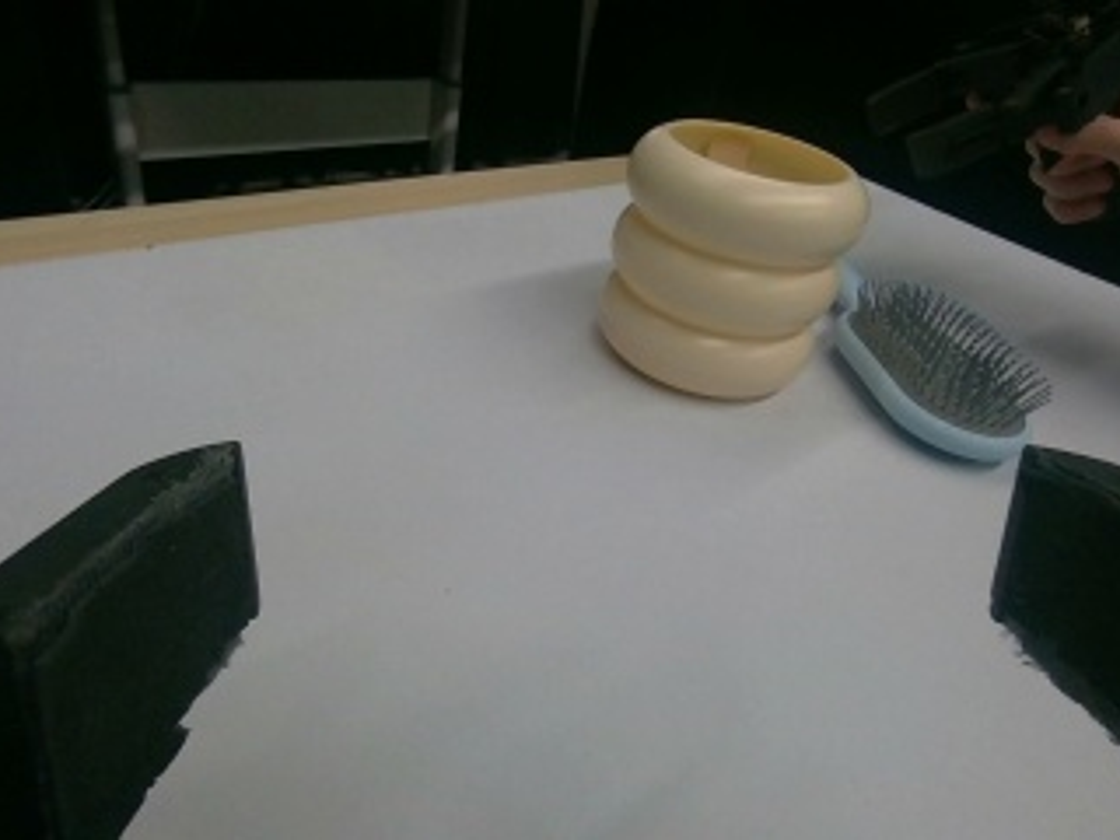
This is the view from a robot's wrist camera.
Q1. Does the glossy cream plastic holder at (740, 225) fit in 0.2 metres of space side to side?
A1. yes

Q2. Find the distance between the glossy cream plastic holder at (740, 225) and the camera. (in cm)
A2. around 29.0 centimetres

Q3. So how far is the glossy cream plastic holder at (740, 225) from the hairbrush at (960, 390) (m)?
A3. around 0.137 metres

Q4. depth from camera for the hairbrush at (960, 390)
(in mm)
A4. around 341 millimetres

